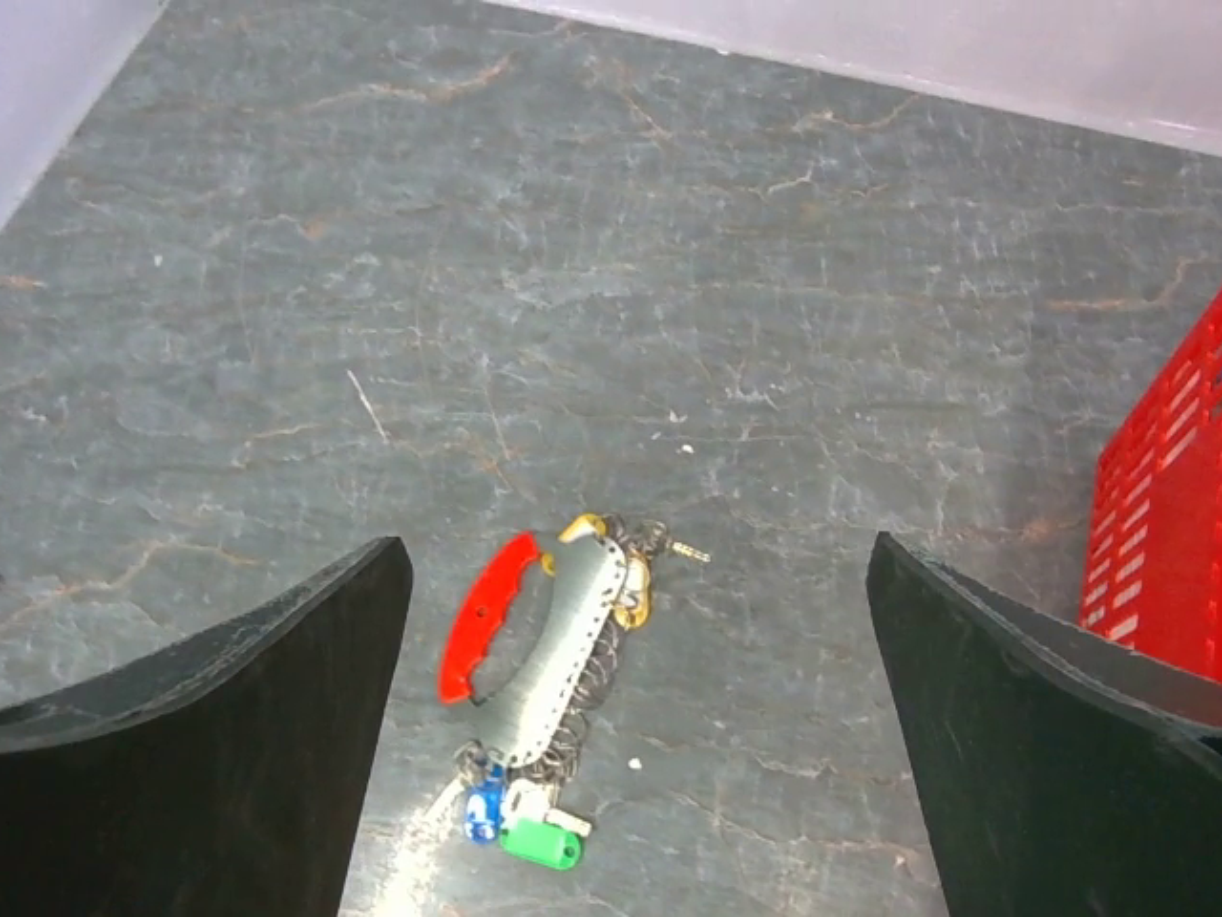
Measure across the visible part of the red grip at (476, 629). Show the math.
Real span ≈ 11.7 cm
Edge pixels: (441, 701), (525, 531)
Span in pixels = √((525 − 441)² + (701 − 531)²) = 190 px
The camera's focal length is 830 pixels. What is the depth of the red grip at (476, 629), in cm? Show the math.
Distance = focal length × real span ÷ span in pixels = 830 × 11.7 ÷ 190 = 51.1 cm
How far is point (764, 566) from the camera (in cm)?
52.5
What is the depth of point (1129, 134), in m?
0.63
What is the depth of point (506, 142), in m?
0.67
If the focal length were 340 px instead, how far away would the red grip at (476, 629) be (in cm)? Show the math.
Distance = focal length × real span ÷ span in pixels = 340 × 11.7 ÷ 190 = 20.9 cm
